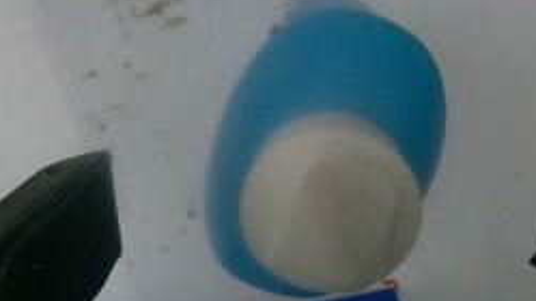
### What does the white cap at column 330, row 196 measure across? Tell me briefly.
Around 1.2 inches across.

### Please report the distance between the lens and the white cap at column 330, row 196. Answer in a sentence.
That's 3.1 inches.

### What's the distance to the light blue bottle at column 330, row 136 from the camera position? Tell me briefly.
Depth: 3.2 inches.

